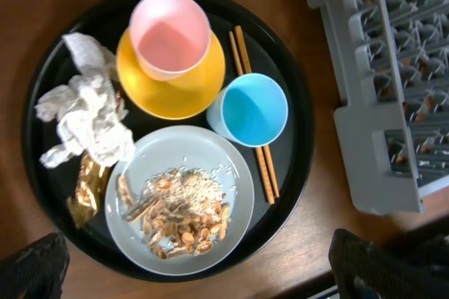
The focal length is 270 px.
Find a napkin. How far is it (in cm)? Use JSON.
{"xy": [81, 103], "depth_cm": 28.0}
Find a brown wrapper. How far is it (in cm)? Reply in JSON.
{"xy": [85, 203], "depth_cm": 30.4}
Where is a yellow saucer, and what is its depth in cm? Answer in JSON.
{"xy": [175, 99], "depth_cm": 32.3}
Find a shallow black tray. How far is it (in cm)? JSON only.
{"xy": [103, 23], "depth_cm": 32.0}
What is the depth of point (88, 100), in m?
0.28
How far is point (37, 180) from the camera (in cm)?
29.8
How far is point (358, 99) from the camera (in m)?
0.36
